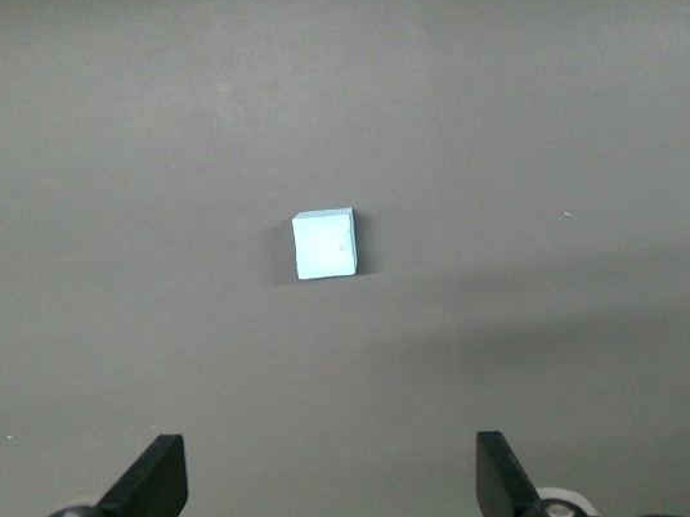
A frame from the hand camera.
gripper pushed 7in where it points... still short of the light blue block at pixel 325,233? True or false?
True
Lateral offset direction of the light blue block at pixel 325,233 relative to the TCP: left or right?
left
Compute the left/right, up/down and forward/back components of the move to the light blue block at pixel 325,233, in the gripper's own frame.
Left: 1.2in, up: 3.0in and forward: 13.3in
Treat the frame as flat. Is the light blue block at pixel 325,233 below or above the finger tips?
Above
